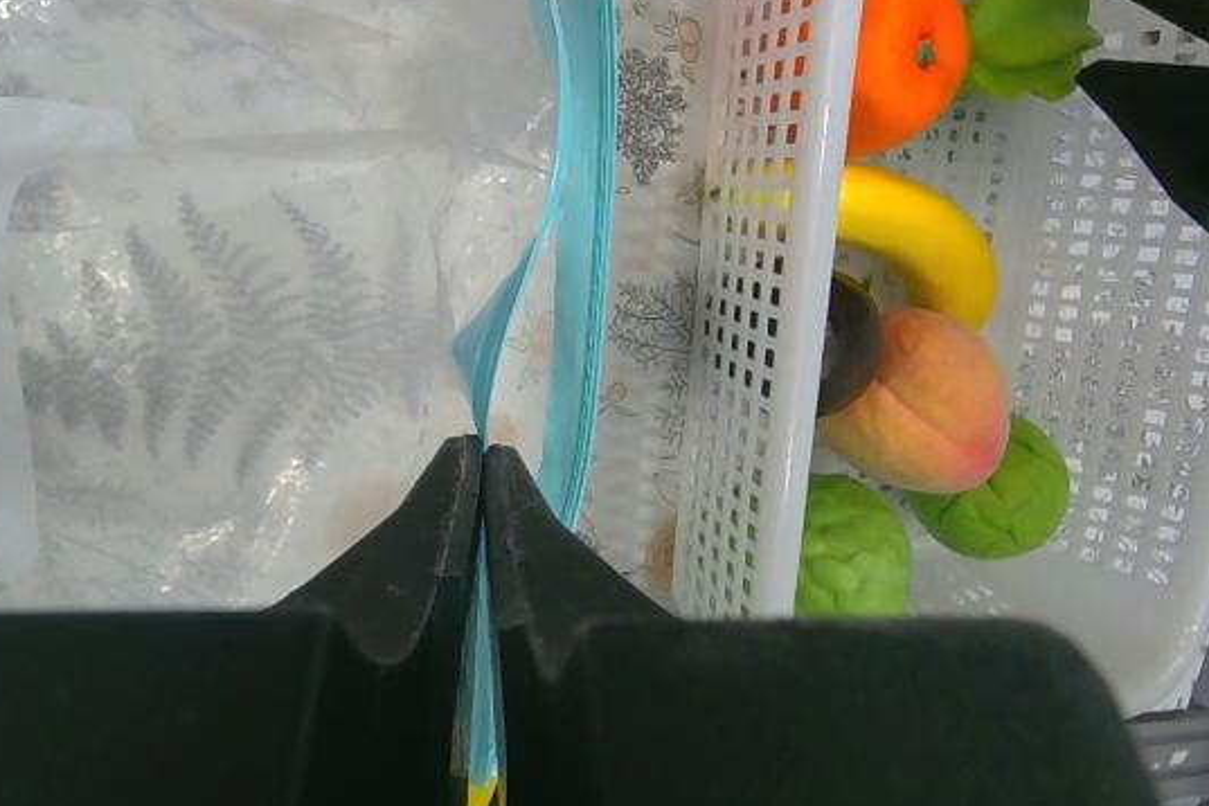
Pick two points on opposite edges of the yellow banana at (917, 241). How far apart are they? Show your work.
Real span ~ 3.3 cm
Endpoints: (895, 267), (952, 204)
Span in pixels = sqrt((952 - 895)**2 + (267 - 204)**2) = 85 px
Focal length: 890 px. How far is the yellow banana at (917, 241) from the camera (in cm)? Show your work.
Distance = focal length * real span / span in pixels = 890 * 3.3 / 85 = 34.6 cm
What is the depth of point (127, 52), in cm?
26.7
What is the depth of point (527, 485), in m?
0.119
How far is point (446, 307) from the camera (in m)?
0.327
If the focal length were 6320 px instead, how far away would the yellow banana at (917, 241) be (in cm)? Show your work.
Distance = focal length * real span / span in pixels = 6320 * 3.3 / 85 = 245.4 cm
